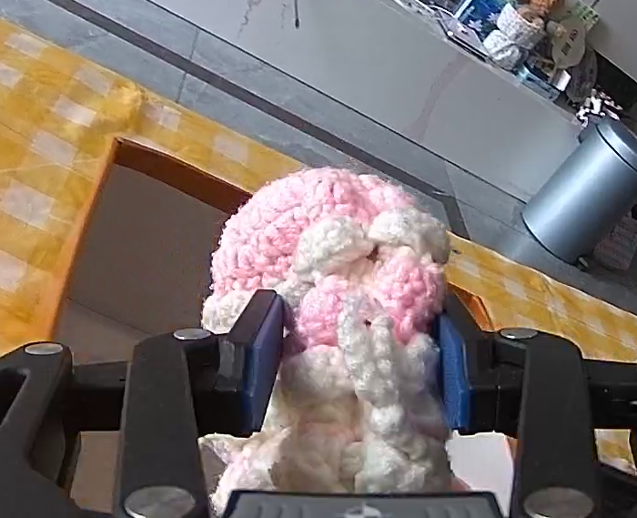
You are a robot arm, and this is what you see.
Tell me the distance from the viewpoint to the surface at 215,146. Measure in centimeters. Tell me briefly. The surface at 215,146 appears at a camera distance of 53.7 cm.
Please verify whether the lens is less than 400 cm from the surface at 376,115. Yes
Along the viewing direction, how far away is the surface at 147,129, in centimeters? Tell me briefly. The surface at 147,129 sits 49.8 cm from the camera.
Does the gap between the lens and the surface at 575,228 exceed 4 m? No
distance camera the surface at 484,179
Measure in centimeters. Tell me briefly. The surface at 484,179 appears at a camera distance of 197.9 cm.
